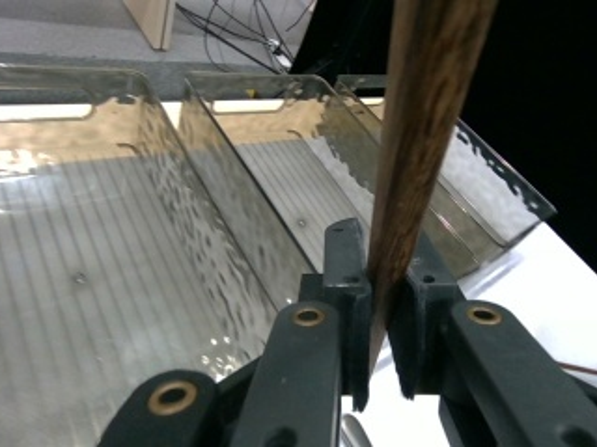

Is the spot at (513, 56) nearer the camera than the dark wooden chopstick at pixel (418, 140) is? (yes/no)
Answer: No
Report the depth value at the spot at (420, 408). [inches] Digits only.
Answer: 12.1
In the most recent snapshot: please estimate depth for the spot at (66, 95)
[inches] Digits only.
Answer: 12.4
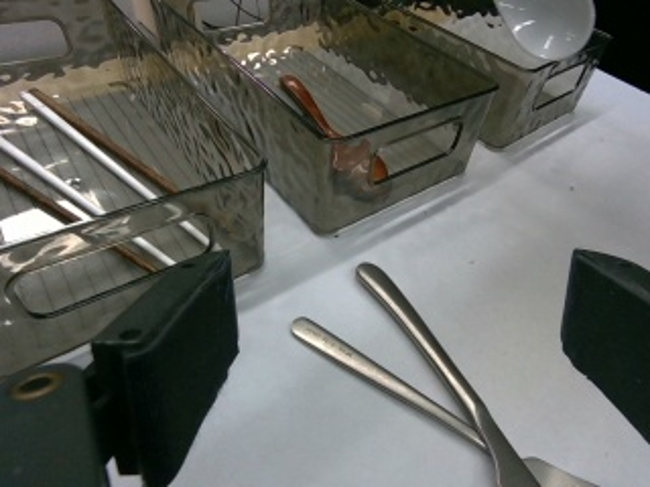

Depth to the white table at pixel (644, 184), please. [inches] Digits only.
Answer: 14.4
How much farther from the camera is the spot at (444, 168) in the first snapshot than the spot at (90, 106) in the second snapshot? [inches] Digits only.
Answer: 6.3
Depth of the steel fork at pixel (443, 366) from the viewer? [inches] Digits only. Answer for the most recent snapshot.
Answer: 9.0
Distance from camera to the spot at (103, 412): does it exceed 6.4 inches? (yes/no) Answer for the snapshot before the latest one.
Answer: Yes
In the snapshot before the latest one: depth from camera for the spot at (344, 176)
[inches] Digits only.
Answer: 17.3
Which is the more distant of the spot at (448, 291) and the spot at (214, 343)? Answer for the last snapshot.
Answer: spot at (448, 291)
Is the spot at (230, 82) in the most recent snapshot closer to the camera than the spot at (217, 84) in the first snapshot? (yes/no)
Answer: Yes
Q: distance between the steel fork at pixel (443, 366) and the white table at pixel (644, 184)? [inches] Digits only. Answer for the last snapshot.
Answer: 11.3
